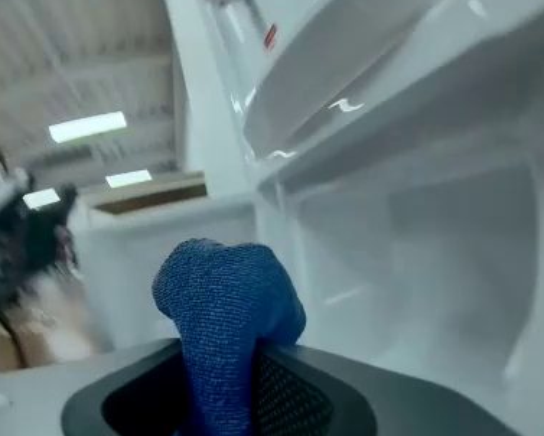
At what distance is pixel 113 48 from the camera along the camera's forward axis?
1.879m

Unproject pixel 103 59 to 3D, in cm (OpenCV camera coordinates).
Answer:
(-192.0, -200.3, 186.3)

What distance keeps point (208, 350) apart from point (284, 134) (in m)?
0.172

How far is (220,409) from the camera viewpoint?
7.4 centimetres

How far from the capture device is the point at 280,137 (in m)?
0.195

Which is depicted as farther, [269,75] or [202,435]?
[269,75]

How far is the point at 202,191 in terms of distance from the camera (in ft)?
4.802

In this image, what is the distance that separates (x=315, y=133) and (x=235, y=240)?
199mm

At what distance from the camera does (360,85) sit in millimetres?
117

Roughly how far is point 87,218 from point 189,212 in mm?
1161

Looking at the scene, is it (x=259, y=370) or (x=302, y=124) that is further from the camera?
(x=302, y=124)

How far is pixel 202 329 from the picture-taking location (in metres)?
0.082

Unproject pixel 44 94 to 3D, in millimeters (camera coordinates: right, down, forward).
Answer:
(-2898, -1768, 1750)

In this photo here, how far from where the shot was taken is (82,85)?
203.6 cm

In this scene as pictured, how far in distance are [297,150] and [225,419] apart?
0.191 m

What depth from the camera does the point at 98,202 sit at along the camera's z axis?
1.017m

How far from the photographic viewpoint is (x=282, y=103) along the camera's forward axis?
0.525 feet

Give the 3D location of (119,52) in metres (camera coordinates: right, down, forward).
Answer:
(-1.747, -2.105, 1.941)

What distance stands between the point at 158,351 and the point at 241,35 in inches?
15.10

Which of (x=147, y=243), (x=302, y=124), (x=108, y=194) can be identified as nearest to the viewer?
(x=302, y=124)

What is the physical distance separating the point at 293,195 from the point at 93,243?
286 mm

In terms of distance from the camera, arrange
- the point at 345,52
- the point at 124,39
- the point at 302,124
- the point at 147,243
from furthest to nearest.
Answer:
1. the point at 124,39
2. the point at 147,243
3. the point at 302,124
4. the point at 345,52

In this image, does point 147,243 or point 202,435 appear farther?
point 147,243
